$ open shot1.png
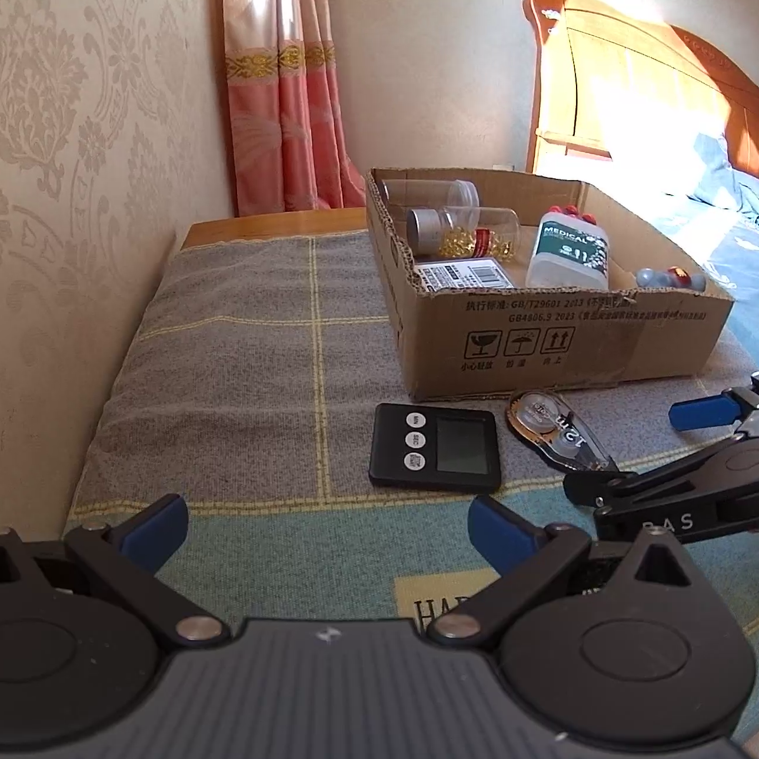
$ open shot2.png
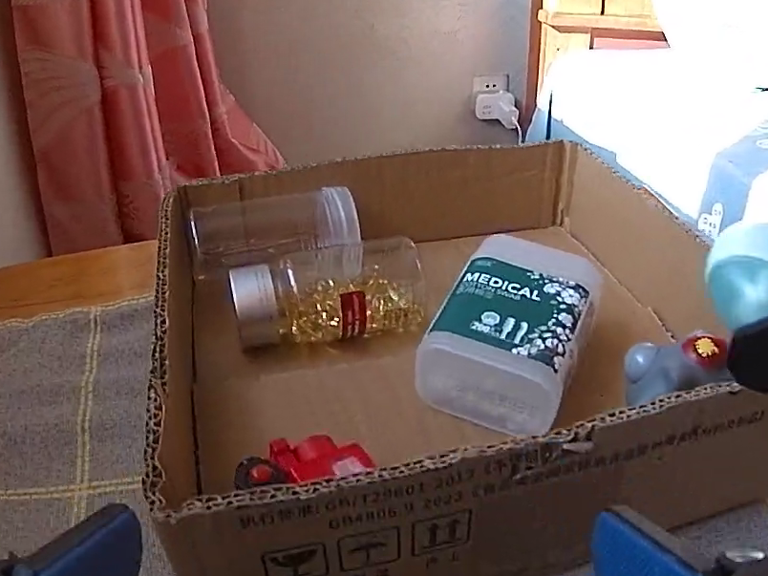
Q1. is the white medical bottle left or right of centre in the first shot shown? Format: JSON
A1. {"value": "right"}

